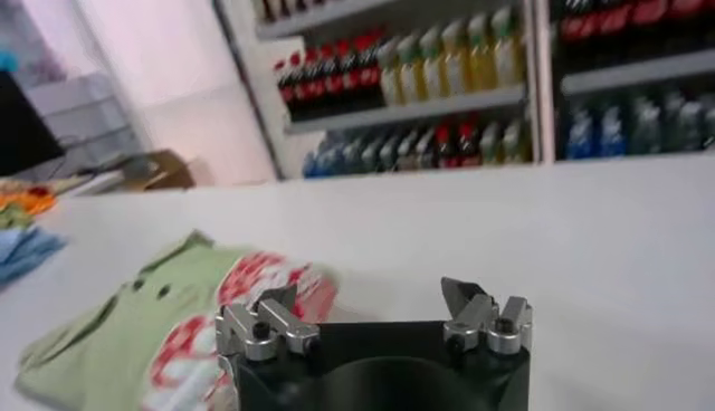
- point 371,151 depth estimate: 139.7 cm
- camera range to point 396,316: 30.1 cm
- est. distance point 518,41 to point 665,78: 47.3 cm
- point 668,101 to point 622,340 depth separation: 77.3 cm
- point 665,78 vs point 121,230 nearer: point 121,230
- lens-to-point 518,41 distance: 100.4 cm
